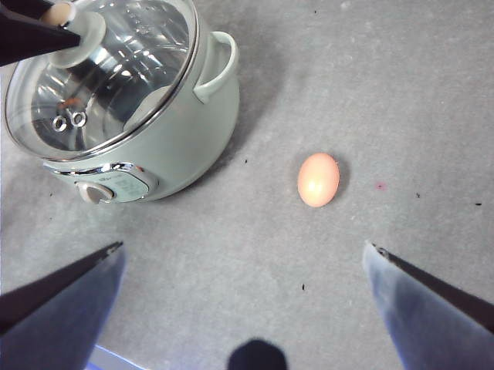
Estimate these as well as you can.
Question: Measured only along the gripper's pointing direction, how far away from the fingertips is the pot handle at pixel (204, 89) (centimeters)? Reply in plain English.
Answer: Estimated 23.1 cm.

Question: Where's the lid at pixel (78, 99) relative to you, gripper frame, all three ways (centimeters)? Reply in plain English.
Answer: I'd say 22.2 cm to the left, 1.1 cm up and 33.9 cm forward.

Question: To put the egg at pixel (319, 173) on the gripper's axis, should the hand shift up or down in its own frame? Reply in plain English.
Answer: In gripper coordinates, pointing straight at the egg at pixel (319, 173) requires the gripper to move down.

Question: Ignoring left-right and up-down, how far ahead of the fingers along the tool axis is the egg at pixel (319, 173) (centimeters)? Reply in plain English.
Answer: 22.0 cm forward.

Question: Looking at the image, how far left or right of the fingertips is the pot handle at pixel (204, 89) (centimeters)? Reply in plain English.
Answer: Probably 4.6 cm to the left.

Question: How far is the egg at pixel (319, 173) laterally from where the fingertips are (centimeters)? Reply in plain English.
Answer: Should be 6.9 cm to the right.

